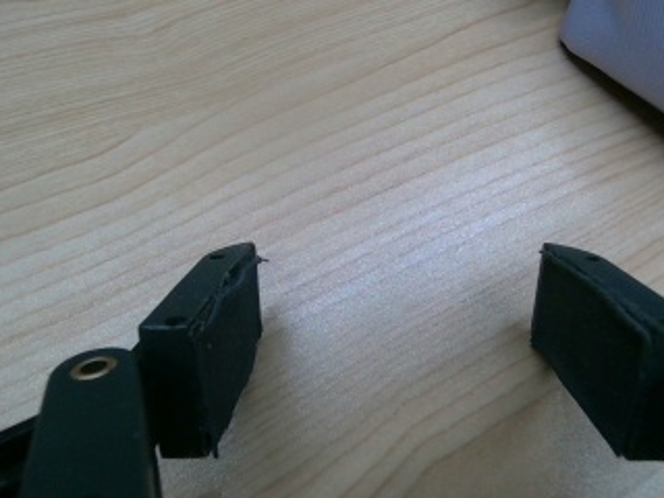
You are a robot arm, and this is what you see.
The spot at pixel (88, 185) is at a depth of 0.131 meters.
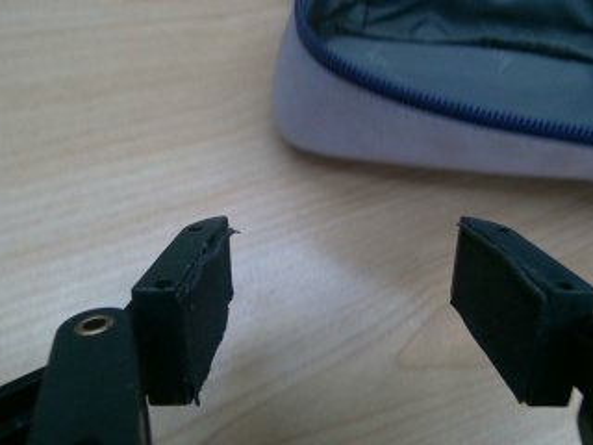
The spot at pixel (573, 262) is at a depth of 0.142 meters.
